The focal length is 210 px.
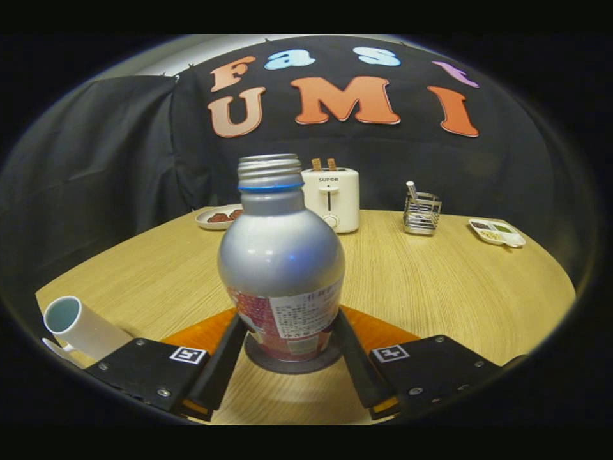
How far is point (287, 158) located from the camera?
95 mm

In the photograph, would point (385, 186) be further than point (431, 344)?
Yes

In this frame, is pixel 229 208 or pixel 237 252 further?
pixel 229 208

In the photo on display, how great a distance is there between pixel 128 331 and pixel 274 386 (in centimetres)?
20.7

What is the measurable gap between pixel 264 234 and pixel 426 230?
472 mm

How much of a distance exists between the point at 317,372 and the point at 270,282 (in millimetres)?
136

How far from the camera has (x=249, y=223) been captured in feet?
0.32

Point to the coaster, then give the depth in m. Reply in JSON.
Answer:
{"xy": [291, 365], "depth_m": 0.141}

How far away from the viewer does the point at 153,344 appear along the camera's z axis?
6.2 cm

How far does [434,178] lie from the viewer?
664mm

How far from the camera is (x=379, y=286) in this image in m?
0.28

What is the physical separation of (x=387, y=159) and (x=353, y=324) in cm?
73.4

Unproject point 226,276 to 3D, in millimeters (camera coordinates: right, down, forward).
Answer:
(-41, 28, 98)

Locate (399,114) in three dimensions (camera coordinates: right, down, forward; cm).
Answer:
(36.8, -49.9, 59.5)

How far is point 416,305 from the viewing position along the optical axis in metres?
0.23

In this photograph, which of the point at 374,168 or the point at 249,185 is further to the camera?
the point at 374,168

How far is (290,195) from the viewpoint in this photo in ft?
0.32

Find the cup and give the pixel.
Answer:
(77,326)

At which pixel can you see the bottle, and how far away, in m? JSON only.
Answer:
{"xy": [281, 268], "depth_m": 0.089}

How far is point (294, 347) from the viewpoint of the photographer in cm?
12.0
